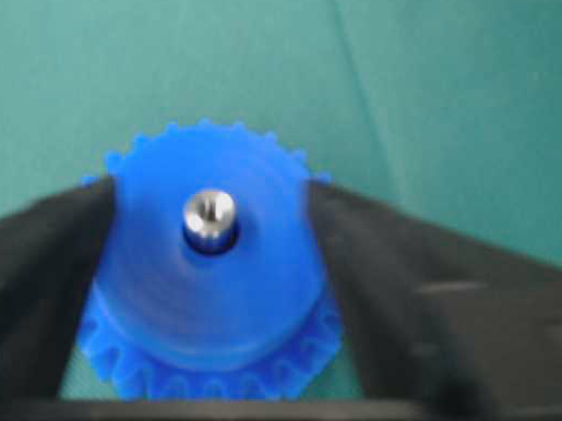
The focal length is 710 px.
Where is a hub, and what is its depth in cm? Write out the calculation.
Position in the image: (210, 213)
Endpoints: (210, 190), (210, 254)
Apparent size = 254 - 190 = 64 px
True size ~ 1.5 cm
Distance = focal length * true size / apparent size = 710 * 1.5 / 64 = 16.6 cm
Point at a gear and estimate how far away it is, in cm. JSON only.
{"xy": [207, 312], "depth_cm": 16.2}
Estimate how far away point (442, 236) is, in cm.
11.3
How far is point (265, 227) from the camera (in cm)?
17.2
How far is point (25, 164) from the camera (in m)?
0.225
